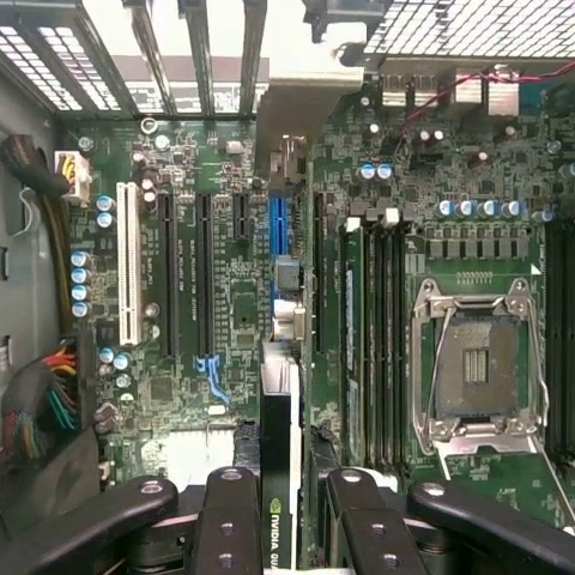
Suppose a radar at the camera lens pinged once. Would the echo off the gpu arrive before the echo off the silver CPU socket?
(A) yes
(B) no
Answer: A
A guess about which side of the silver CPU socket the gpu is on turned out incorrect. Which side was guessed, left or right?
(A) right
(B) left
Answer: A
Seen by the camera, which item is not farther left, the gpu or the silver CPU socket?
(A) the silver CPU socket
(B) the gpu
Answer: A
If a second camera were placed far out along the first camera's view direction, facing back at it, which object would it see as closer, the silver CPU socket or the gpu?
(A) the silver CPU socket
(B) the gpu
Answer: A
